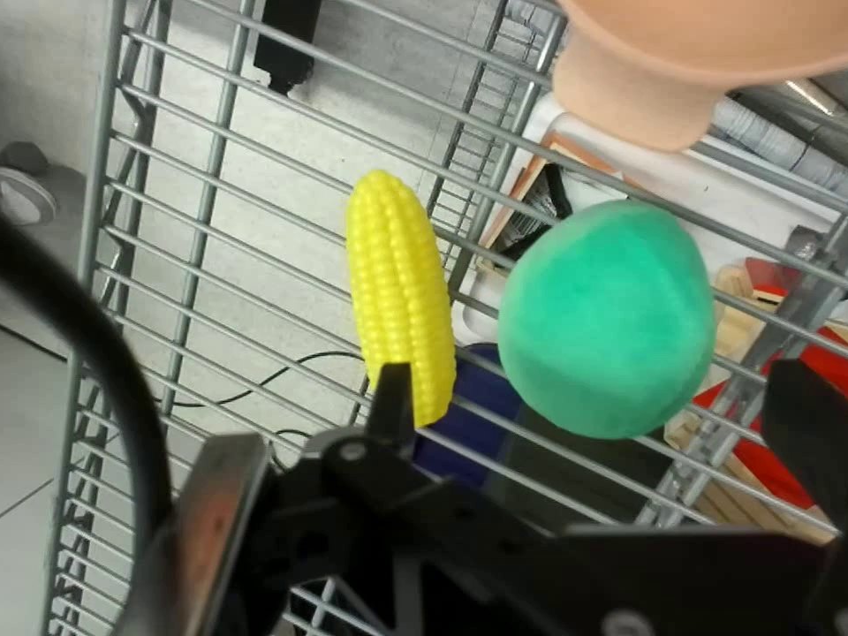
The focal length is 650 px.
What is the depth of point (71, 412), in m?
0.302
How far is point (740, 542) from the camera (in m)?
0.097
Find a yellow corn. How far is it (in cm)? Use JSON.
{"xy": [400, 292], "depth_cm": 21.0}
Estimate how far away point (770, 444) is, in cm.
16.3
